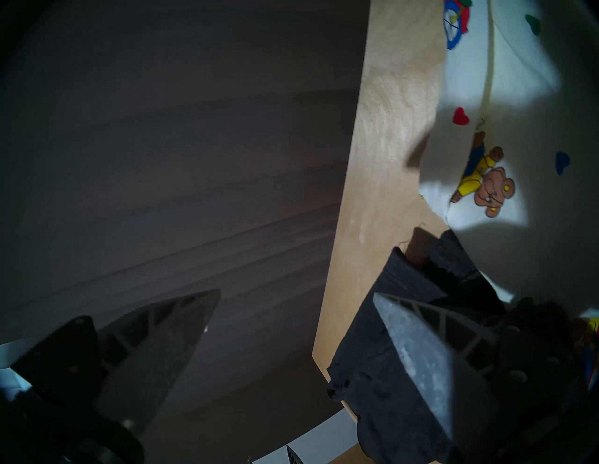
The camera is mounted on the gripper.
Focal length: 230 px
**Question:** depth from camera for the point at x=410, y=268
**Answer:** About 17.9 cm

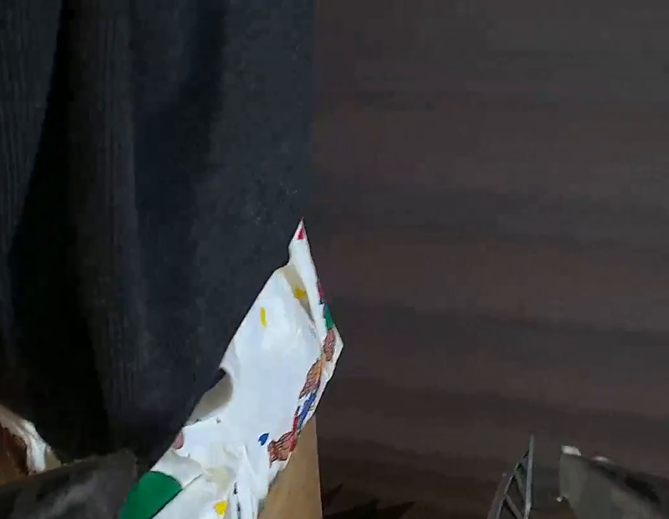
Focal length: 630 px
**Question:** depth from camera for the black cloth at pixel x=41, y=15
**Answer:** About 12.2 cm

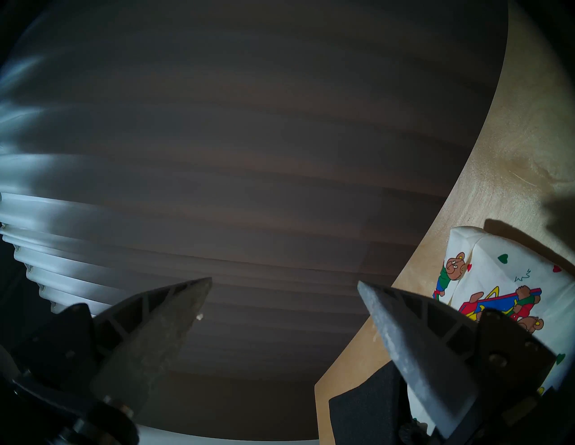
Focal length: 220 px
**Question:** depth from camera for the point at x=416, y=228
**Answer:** About 94.5 cm

